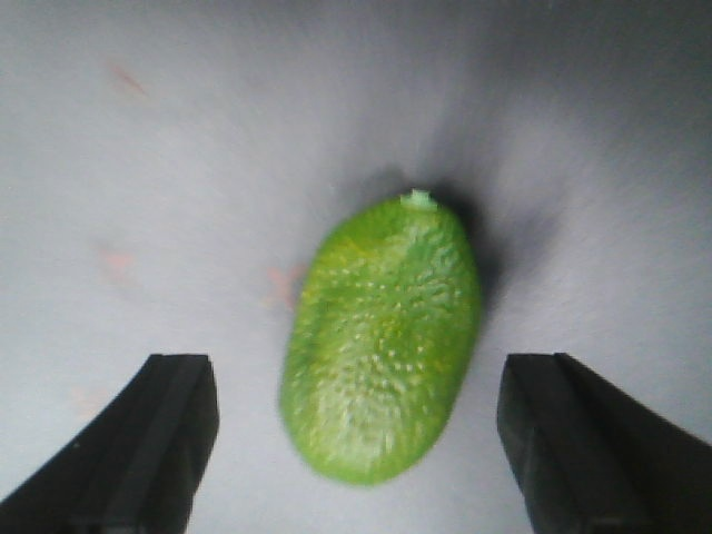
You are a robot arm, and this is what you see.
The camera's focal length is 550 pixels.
Give me the width of the green fruit, please. (Unit: cm) Leave out the unit.
4.7
Estimate the physical length of the green fruit from the picture. (Unit: cm) Leave out the unit.
8.3
